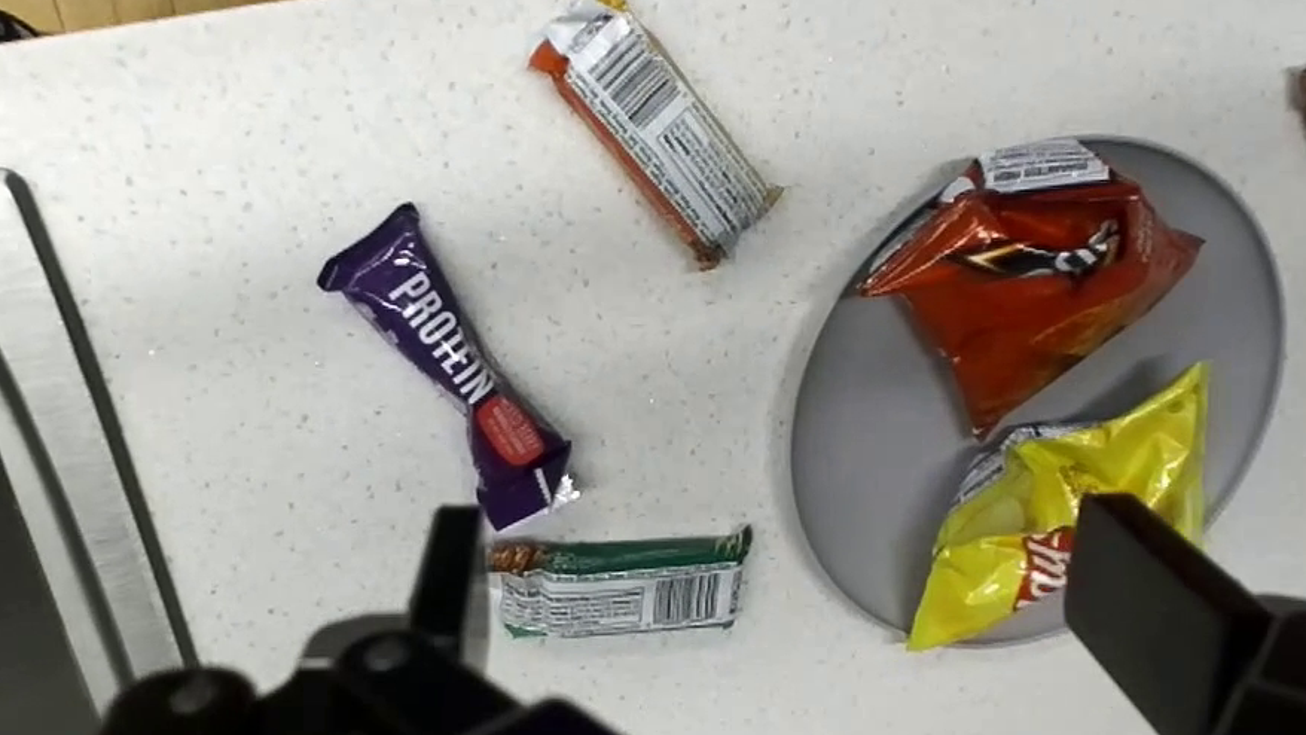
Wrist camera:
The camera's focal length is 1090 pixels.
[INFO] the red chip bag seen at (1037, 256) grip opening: 10.4 cm.
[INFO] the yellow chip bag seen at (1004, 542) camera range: 52.2 cm.
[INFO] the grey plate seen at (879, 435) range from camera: 53.0 cm.
